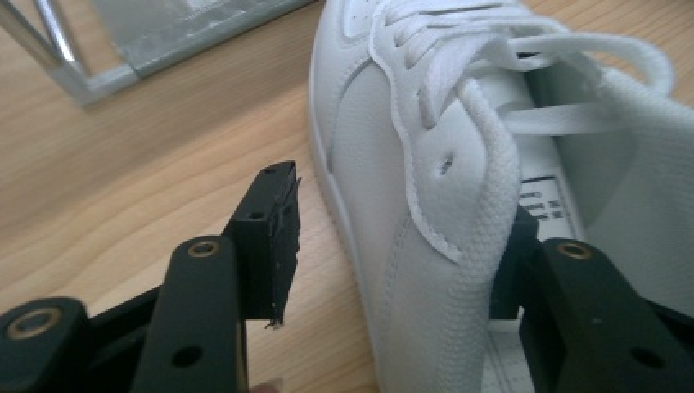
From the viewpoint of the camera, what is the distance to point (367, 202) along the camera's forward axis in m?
0.114

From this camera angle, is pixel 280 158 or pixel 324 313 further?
pixel 280 158

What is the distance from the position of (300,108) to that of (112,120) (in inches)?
4.05

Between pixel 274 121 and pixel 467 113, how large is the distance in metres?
0.138

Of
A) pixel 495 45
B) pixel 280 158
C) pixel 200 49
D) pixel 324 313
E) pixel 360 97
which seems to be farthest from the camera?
pixel 200 49

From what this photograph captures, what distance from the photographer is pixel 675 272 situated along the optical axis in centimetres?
8.5

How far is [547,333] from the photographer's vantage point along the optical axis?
68 millimetres

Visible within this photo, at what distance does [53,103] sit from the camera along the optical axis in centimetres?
19.7

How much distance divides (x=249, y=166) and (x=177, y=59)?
0.277 ft

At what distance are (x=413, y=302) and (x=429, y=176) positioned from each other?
0.027 m

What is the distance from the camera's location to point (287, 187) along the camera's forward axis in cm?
9.7

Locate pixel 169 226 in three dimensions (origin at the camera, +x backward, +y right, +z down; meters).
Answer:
(-0.169, -0.085, 0.014)

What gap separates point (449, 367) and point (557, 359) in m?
0.020

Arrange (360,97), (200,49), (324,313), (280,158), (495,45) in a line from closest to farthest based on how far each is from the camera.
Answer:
(495,45), (360,97), (324,313), (280,158), (200,49)

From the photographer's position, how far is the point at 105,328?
65mm

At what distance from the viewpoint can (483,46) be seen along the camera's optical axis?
0.283 feet

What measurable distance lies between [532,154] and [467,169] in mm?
58

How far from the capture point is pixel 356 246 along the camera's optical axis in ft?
0.410

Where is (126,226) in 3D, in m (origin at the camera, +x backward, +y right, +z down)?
(-0.169, -0.106, 0.014)

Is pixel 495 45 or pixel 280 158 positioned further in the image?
pixel 280 158

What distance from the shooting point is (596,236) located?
109mm

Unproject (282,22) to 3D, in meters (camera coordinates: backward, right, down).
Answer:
(-0.222, -0.041, -0.109)

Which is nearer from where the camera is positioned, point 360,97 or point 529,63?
point 529,63
